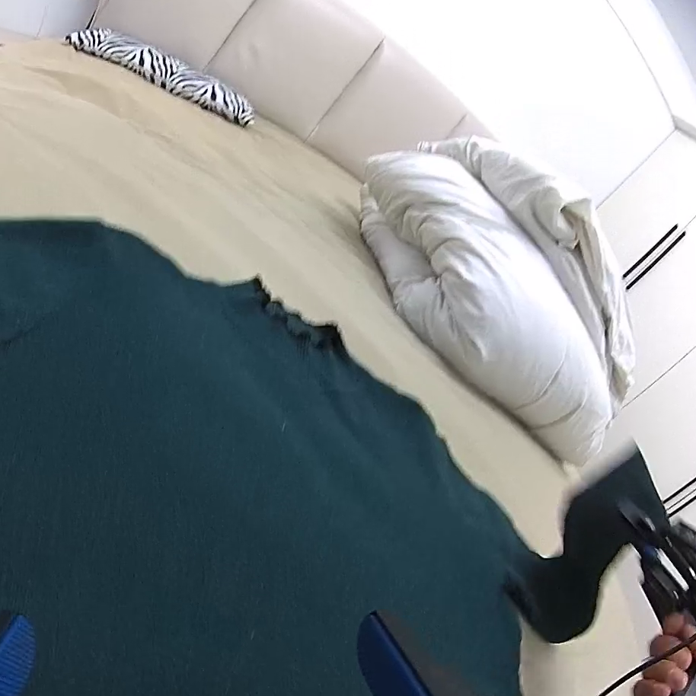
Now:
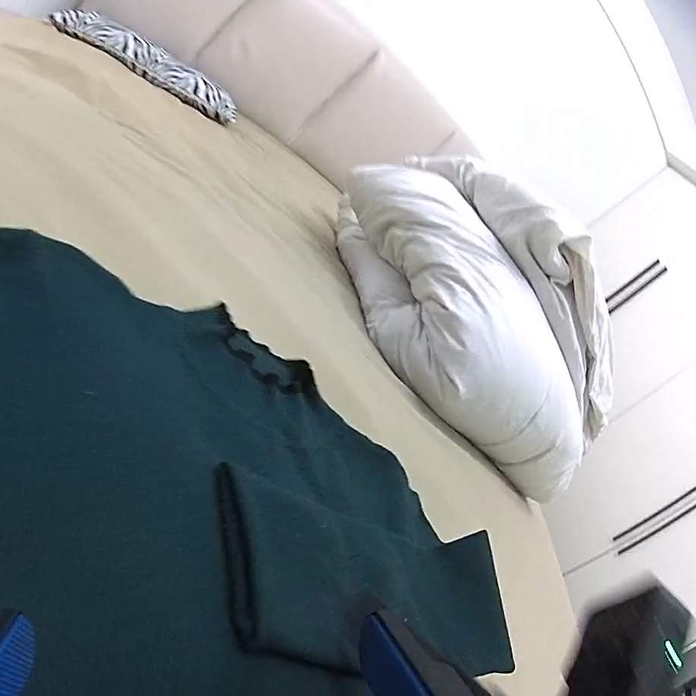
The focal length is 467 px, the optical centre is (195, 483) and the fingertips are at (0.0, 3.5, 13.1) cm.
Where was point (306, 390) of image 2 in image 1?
[335, 347]
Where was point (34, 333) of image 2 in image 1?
[111, 293]
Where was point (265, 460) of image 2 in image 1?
[303, 398]
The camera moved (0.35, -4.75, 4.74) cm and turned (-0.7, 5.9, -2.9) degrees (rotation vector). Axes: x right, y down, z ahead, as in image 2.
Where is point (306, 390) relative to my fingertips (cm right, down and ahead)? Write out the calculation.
In image 1: (335, 347)
Lens distortion: too large to triangulate
Depth ≈ 35.4 cm
Right of the camera ≈ 8.7 cm
Down from the camera ≈ -7.3 cm
Offset = (right, down, depth) - fingertips = (8.7, -7.3, 35.4) - (0.0, 3.5, 13.1) = (8.7, -10.8, 22.3) cm
Is that point where the fingertips would close? no
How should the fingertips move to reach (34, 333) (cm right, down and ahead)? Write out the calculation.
In image 1: (111, 293)
Lens distortion: too large to triangulate
Depth ≈ 20.0 cm
Right of the camera ≈ -7.5 cm
Down from the camera ≈ -6.9 cm
Offset = (right, down, depth) - fingertips = (-7.5, -6.9, 20.0) - (0.0, 3.5, 13.1) = (-7.5, -10.4, 6.9) cm
Is that point where the fingertips would close? no
